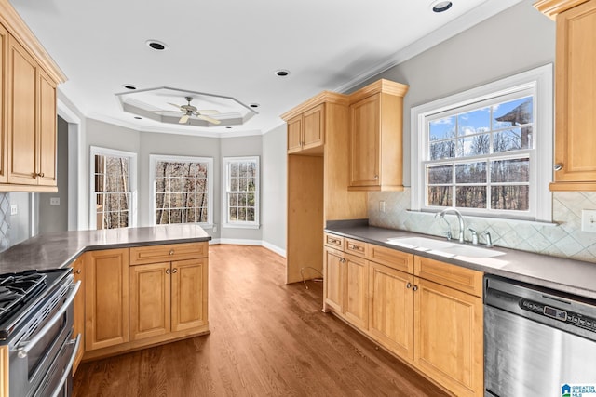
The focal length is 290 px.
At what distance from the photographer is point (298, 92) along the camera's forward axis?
4.29m

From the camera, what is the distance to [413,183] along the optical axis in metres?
2.98

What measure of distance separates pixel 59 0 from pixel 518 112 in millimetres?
3584

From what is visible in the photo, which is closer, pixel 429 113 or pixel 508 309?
pixel 508 309

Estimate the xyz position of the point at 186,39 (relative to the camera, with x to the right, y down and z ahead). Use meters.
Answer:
(-1.07, -1.53, 2.80)

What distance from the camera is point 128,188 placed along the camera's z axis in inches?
243

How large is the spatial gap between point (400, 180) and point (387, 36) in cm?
140

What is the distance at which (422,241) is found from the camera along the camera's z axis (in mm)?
2629

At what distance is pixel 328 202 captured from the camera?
334cm

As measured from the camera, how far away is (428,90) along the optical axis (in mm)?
2814

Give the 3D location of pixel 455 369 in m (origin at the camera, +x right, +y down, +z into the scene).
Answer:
(1.00, 1.09, 1.86)

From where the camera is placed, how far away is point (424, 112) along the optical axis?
2855mm

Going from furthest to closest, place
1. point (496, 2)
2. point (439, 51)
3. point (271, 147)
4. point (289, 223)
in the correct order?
point (271, 147)
point (289, 223)
point (439, 51)
point (496, 2)

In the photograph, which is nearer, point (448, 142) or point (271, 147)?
point (448, 142)

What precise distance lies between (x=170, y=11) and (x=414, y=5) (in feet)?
6.35

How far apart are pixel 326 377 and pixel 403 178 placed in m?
2.00

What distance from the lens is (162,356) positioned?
8.01 ft

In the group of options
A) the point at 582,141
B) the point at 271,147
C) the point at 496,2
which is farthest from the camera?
the point at 271,147

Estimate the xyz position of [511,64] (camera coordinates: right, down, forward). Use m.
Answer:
(1.58, -0.99, 2.16)

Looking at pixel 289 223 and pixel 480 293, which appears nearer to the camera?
pixel 480 293

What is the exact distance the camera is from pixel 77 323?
2135 mm

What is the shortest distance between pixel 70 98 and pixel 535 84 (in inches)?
220

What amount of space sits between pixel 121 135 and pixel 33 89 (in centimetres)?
429
